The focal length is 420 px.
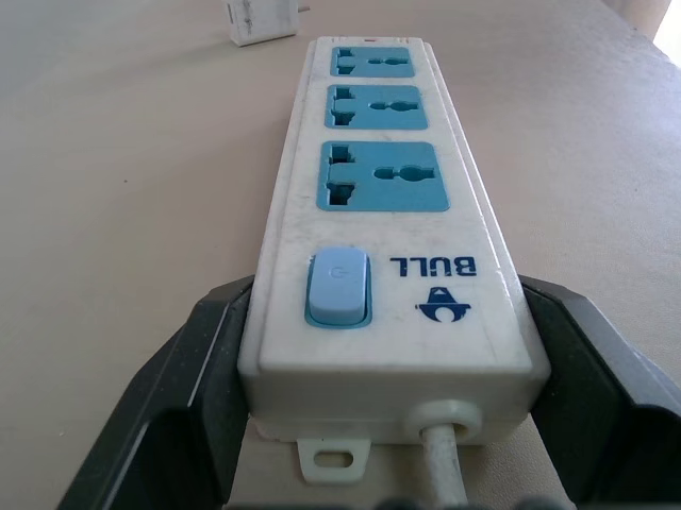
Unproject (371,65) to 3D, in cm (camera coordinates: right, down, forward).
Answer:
(1.3, -7.8, 16.9)

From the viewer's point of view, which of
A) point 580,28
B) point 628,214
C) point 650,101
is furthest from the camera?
point 580,28

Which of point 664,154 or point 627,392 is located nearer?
point 627,392

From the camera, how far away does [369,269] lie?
87 millimetres

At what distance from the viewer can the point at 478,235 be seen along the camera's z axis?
0.313 ft

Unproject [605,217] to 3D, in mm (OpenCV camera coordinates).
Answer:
(93, -14, 145)

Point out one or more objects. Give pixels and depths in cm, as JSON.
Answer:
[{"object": "blue switch", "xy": [337, 286], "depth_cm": 7.9}]

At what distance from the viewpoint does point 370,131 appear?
0.13m

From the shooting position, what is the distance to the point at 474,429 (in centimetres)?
8.1

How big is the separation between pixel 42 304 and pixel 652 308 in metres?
0.18

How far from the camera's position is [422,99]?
14.6 centimetres

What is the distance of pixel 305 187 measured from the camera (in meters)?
0.11

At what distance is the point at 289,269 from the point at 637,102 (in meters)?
0.21

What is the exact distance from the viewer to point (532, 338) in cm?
7.6

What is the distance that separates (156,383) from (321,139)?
8.8 cm

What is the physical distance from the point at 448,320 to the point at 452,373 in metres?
0.01

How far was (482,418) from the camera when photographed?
8.1cm
